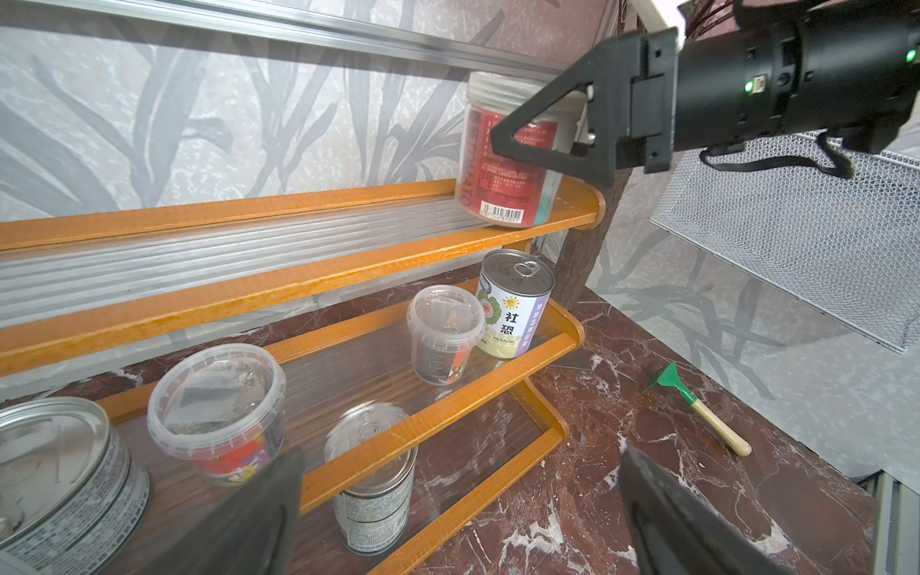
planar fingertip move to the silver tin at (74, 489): 7.2 inches to the left, 2.5 inches down.
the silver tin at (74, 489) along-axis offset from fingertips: 1.3 inches.
